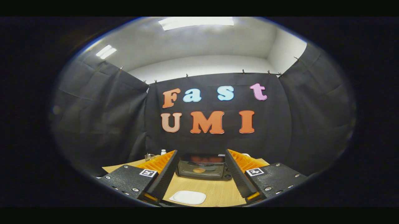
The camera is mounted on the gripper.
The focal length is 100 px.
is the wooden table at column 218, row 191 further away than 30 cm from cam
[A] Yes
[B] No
A
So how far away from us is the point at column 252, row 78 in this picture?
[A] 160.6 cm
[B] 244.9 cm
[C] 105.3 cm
C
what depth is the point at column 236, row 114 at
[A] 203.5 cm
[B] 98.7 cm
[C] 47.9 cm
B
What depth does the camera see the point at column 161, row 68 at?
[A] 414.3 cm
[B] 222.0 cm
B
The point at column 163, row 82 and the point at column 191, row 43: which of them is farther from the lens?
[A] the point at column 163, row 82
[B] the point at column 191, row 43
B
